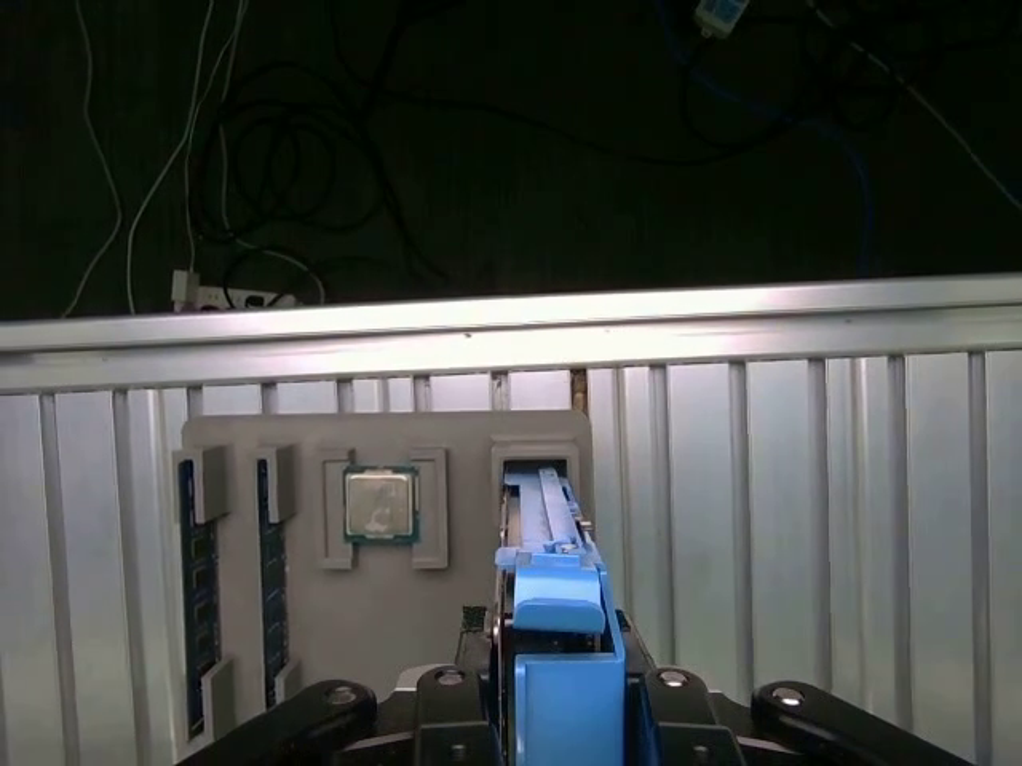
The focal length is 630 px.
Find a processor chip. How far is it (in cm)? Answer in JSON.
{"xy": [377, 493], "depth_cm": 30.5}
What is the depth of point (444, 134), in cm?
114.1
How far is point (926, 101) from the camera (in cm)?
111.9
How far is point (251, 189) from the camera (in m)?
1.165
